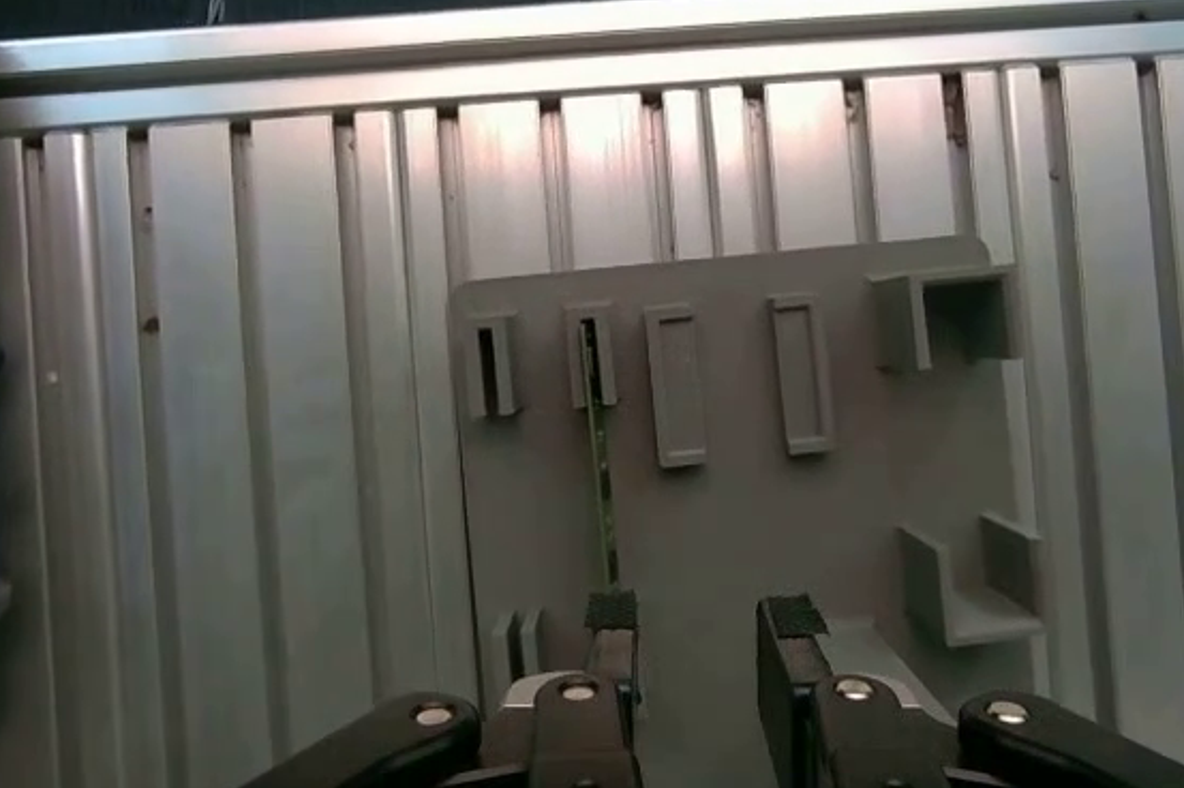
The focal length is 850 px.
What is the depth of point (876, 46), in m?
0.333
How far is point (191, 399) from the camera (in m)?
0.321
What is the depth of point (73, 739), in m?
0.315
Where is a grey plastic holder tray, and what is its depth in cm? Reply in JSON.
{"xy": [808, 442], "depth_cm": 30.9}
